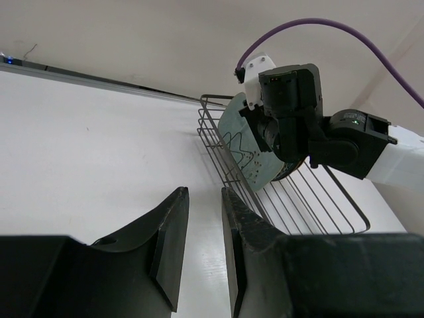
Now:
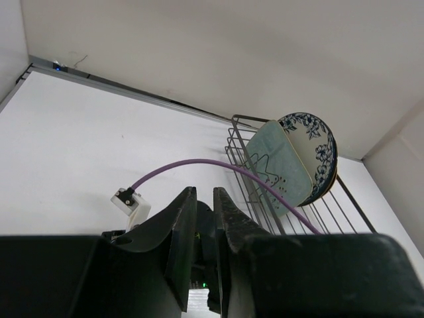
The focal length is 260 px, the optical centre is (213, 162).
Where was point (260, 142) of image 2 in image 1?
[230, 120]
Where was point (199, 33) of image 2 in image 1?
[156, 11]
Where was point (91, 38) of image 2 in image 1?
[38, 25]
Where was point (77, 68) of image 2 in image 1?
[28, 59]
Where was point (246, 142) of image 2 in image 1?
[216, 121]
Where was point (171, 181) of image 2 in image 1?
[145, 170]
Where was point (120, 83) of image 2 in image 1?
[79, 73]
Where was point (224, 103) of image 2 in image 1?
[192, 83]
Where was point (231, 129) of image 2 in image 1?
[201, 110]
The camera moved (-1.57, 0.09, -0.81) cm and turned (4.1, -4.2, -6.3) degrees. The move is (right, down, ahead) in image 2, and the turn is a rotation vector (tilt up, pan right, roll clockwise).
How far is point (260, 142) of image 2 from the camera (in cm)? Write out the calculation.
Match in image 1: (230, 120)
Lens distortion: small
Without the rotation = (230, 120) rotated by (-4.1, 4.2, 6.3) degrees = (253, 142)
Disparity in x = 253 − 260 = -7 px, too small to triangulate
Estimated depth ≈ 63.6 cm
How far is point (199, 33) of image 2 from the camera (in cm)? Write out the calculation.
Match in image 1: (156, 11)
Lens distortion: small
Without the rotation = (156, 11) rotated by (-4.1, 4.2, 6.3) degrees = (192, 32)
Disparity in x = 192 − 199 = -7 px, too small to triangulate
Estimated depth ≈ 64.4 cm
